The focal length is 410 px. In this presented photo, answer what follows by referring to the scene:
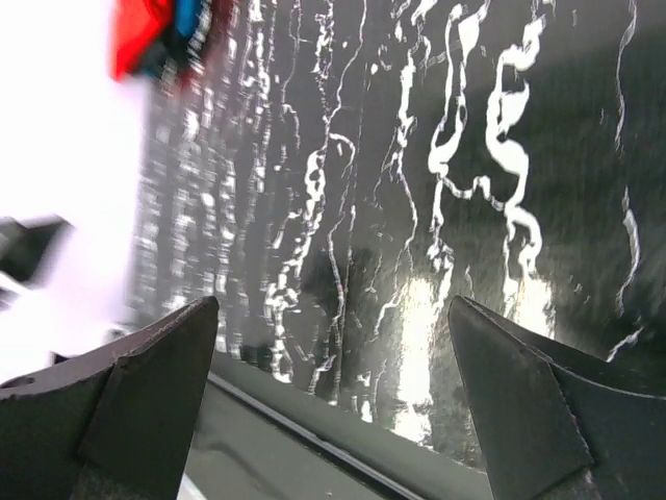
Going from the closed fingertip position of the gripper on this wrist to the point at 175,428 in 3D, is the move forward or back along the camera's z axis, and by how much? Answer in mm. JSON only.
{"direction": "back", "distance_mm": 37}

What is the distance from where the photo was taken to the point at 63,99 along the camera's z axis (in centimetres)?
71.0

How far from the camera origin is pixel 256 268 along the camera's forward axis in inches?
16.25

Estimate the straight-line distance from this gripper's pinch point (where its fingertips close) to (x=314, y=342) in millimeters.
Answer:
192

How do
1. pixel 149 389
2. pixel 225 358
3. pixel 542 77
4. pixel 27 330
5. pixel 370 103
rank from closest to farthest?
1. pixel 149 389
2. pixel 542 77
3. pixel 370 103
4. pixel 225 358
5. pixel 27 330

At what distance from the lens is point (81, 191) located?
0.730 metres

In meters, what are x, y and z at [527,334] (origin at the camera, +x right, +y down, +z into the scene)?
(0.050, 0.021, 0.106)

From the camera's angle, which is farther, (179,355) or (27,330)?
(27,330)

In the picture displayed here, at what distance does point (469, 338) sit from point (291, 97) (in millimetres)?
326

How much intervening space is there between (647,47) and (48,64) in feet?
2.798

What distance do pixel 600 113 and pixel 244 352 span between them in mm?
358

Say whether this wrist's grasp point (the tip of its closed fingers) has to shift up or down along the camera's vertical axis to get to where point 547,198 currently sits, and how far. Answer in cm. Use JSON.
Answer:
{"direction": "up", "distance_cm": 4.7}

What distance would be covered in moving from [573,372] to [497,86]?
0.194m

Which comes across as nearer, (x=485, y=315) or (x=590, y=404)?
(x=590, y=404)

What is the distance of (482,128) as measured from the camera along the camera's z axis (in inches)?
9.23

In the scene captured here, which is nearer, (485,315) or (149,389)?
(149,389)

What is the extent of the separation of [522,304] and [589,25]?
14.0 cm

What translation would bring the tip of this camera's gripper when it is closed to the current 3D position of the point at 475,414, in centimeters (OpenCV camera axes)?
(4.5, 3.0, -2.3)

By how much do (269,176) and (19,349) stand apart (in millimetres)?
594

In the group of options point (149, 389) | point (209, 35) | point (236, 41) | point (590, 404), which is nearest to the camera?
point (590, 404)

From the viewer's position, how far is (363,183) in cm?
30.5

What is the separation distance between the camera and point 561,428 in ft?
0.255

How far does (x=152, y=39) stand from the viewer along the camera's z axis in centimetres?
62.6

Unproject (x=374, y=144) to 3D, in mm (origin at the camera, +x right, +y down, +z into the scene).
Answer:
(27, -81, 300)

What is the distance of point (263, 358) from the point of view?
389 mm

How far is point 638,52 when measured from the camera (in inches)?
7.05

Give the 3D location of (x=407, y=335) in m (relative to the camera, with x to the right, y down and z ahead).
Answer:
(0.045, 0.052, 0.263)
